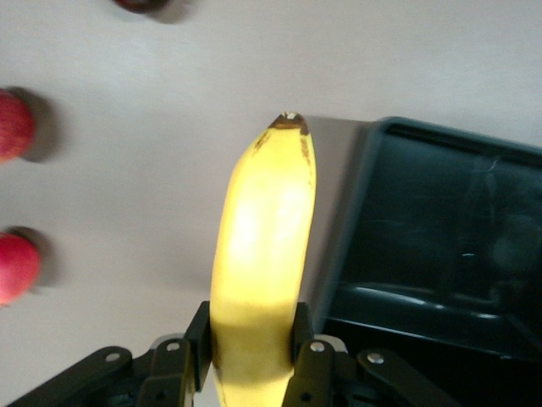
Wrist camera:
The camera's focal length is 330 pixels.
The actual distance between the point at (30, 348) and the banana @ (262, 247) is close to 47.1 cm.
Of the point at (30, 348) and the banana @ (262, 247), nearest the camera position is the banana @ (262, 247).
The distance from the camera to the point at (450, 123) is 30.7 cm.
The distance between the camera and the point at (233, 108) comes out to 31.6 cm.
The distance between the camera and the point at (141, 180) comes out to 34.4 cm.
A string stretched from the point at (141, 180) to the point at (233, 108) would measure 12.3 cm.
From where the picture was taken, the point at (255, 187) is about 12.0 cm away.
